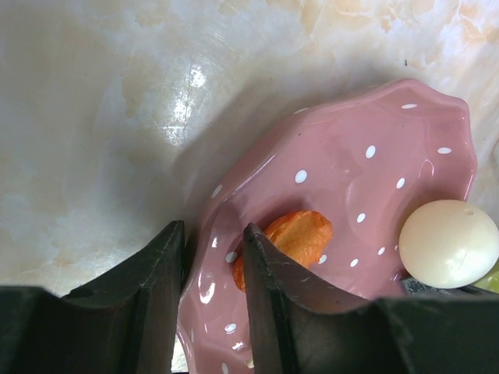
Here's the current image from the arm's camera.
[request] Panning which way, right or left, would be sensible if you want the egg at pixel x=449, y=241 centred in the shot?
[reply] right
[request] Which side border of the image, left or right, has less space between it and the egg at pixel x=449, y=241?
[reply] right
